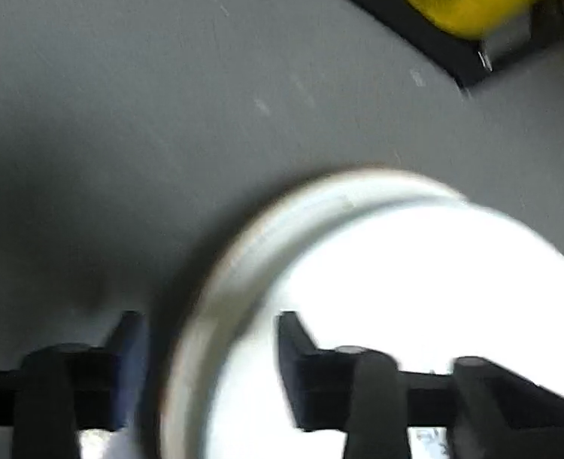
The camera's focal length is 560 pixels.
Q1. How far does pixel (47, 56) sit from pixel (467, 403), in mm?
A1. 208 mm

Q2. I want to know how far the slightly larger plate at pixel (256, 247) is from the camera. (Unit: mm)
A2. 190 mm

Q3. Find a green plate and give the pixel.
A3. not in frame

